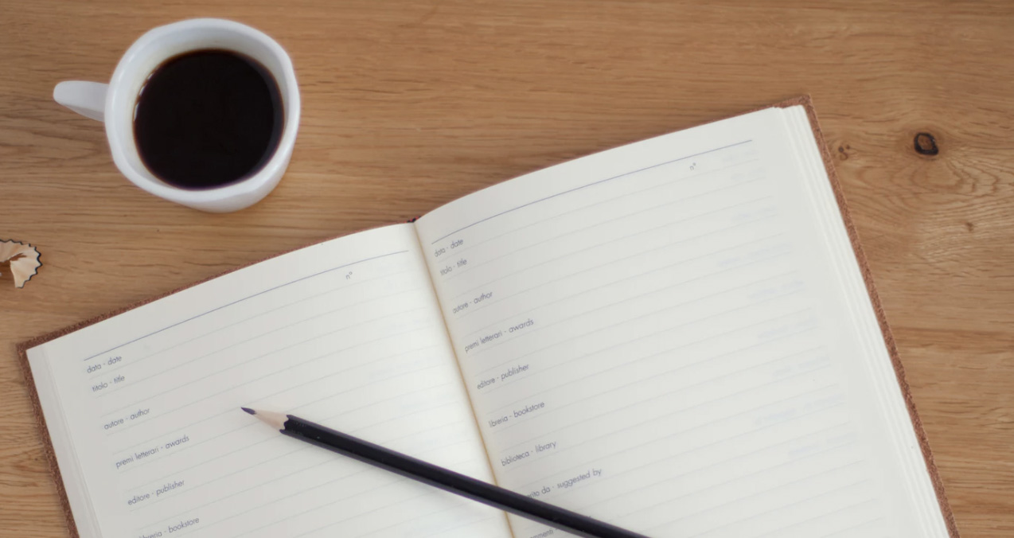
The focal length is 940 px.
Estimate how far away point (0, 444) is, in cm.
32.8
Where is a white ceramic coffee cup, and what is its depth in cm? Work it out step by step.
Location: (138, 73)
Opposite edges: (56, 85), (298, 123)
Apparent span = sqrt((298 - 56)^2 + (123 - 85)^2) = 245 px
Actual span: about 7.8 cm
Depth = focal length * actual span / apparent span = 940 * 7.8 / 245 = 29.9 cm
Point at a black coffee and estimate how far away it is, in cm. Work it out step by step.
Location: (208, 118)
Opposite edges: (137, 145), (278, 92)
Apparent span = sqrt((278 - 137)^2 + (145 - 92)^2) = 151 px
Actual span: about 5.0 cm
Depth = focal length * actual span / apparent span = 940 * 5.0 / 151 = 31.1 cm
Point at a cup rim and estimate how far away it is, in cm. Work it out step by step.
Location: (218, 190)
Opposite edges: (107, 126), (299, 107)
Apparent span = sqrt((299 - 107)^2 + (126 - 107)^2) = 193 px
Actual span: about 6.0 cm
Depth = focal length * actual span / apparent span = 940 * 6.0 / 193 = 29.2 cm
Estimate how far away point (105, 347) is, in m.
0.319
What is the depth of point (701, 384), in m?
0.315
